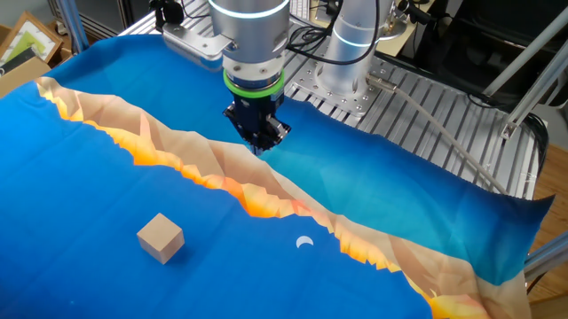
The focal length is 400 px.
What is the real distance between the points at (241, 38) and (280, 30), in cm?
4.9
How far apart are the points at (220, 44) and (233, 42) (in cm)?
3.0
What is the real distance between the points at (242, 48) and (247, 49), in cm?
0.6
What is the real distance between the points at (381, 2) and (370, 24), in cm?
5.9
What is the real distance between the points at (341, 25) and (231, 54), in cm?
57.4
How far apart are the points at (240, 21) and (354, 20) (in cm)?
58.0
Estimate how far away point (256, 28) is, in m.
0.479
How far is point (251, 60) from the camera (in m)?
0.513
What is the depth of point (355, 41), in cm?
101.2
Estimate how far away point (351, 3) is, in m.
0.953
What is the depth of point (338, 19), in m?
1.015
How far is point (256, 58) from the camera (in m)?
0.511
